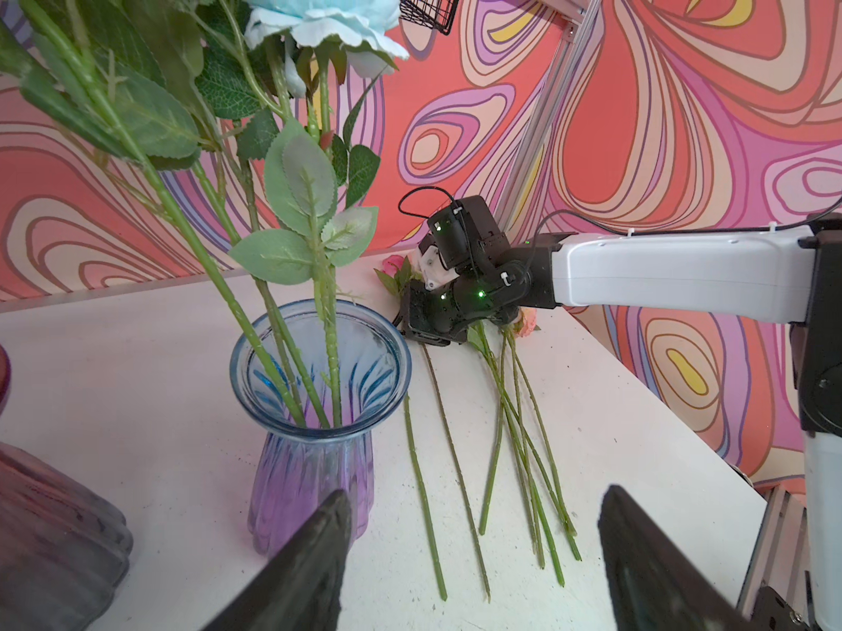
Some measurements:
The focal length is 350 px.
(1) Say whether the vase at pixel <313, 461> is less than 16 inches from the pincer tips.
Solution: yes
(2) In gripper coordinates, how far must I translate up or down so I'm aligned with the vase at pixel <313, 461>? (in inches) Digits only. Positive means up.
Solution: -4.0
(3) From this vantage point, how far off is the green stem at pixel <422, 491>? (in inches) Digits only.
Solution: 15.4
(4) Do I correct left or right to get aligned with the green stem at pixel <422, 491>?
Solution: left
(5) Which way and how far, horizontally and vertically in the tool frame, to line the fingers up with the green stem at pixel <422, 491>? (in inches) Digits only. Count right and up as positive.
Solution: (-2.1, -10.0)
